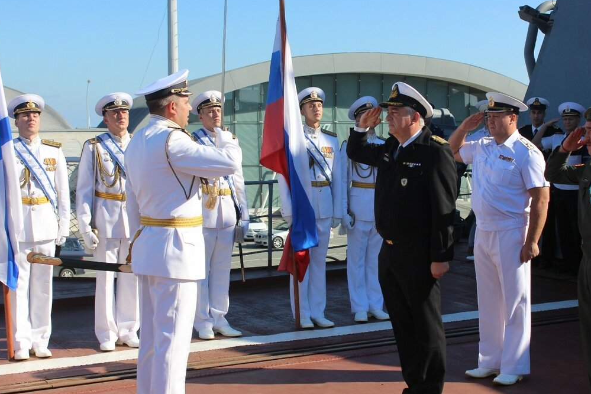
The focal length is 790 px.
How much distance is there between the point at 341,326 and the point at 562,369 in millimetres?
1958

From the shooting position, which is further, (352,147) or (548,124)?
(548,124)

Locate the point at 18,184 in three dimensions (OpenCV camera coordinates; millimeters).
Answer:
(-1985, -89, 5669)

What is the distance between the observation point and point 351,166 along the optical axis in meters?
6.90

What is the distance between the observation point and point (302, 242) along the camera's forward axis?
6417mm

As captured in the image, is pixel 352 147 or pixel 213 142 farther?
pixel 213 142

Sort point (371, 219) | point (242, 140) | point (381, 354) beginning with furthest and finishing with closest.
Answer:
point (242, 140) → point (371, 219) → point (381, 354)

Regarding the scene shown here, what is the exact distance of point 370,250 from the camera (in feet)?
22.8

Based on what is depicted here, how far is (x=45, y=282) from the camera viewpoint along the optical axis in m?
5.92

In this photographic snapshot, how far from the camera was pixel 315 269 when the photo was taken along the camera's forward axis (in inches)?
265

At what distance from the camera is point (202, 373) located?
518cm

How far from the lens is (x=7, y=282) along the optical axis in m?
5.55

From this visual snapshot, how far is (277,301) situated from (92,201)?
2.28 m

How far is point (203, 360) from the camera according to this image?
5.50 m

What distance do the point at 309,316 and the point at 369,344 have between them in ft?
2.70

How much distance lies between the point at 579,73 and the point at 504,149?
4.90m

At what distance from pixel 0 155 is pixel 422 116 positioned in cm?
303

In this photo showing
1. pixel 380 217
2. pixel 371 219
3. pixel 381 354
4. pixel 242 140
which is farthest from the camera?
pixel 242 140

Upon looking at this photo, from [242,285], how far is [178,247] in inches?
167

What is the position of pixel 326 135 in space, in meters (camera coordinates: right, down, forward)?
(0.28, -0.54, 6.90)

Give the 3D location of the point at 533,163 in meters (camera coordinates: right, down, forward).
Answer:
(1.48, -0.21, 4.85)

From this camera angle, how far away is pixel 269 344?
5944mm

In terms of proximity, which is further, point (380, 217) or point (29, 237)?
point (29, 237)
